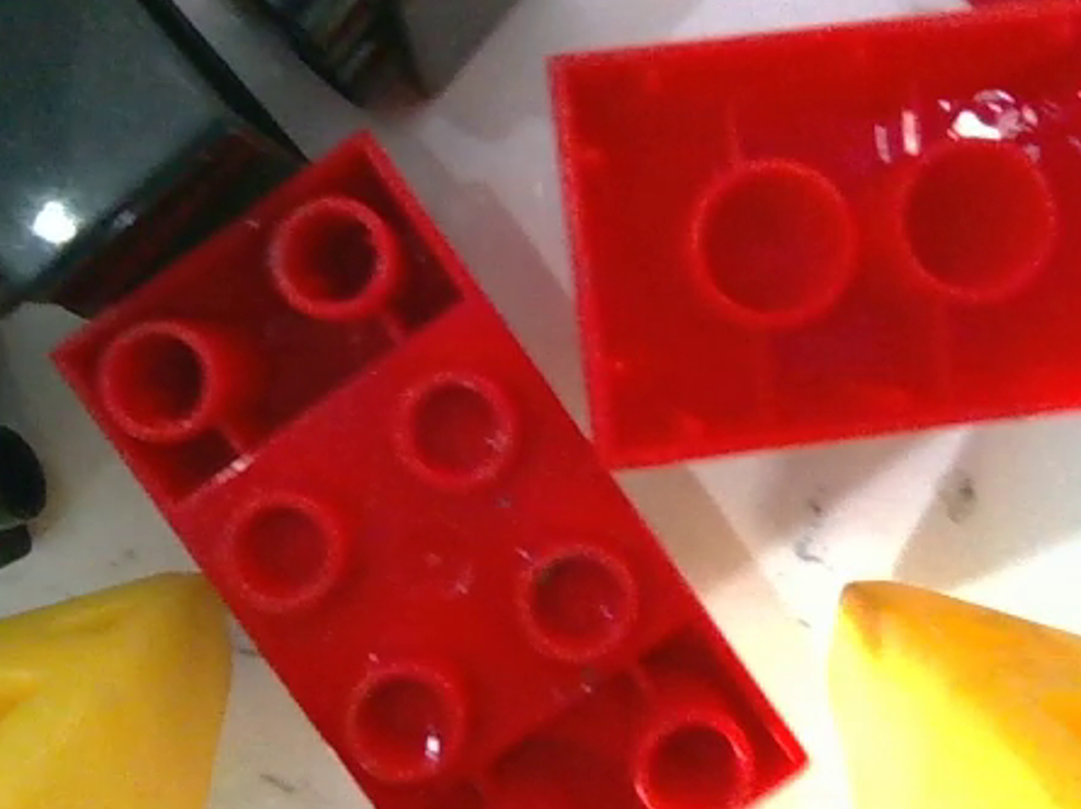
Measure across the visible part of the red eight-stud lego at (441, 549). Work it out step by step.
Physical size ≈ 2.9 cm
Edges: (274, 669), (588, 444)
Size in pixels = √((588 - 274)² + (669 - 444)²) = 386 px
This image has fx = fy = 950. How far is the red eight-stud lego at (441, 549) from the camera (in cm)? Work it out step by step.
Distance = focal length × physical size / size in pixels = 950 × 2.9 / 386 = 7.1 cm
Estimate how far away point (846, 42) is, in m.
0.071
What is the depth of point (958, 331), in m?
0.073
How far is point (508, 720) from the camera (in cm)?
7.2
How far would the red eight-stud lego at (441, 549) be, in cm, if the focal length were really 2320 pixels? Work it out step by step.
Distance = focal length × physical size / size in pixels = 2320 × 2.9 / 386 = 17.4 cm
